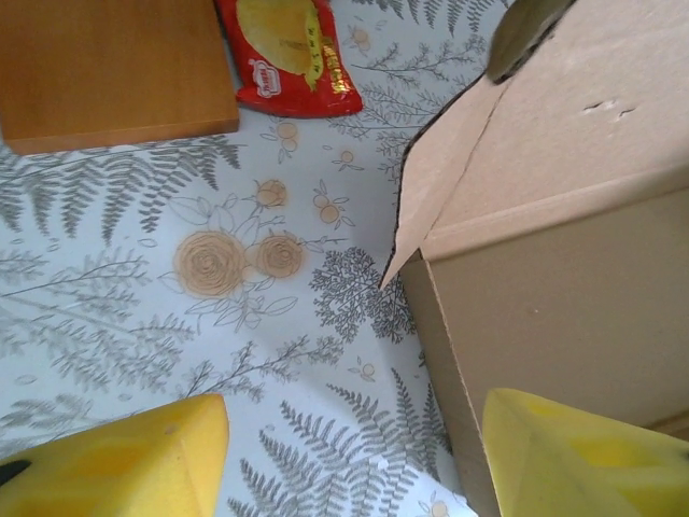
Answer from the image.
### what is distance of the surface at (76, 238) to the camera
227 millimetres

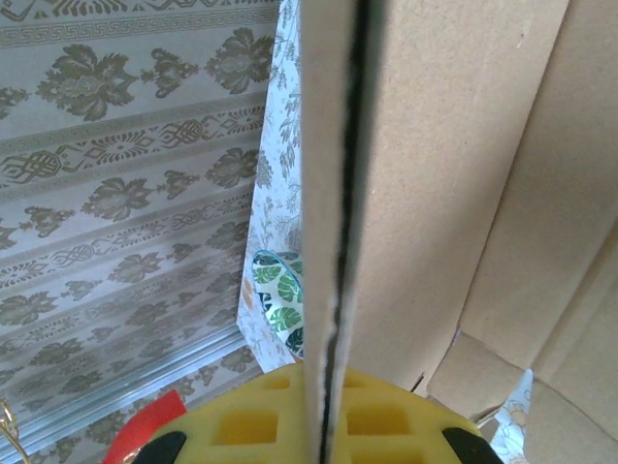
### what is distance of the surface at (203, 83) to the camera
377 millimetres

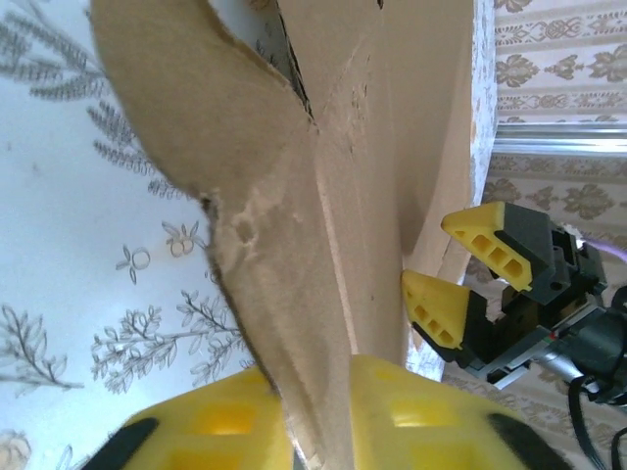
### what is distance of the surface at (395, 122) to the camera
248 millimetres

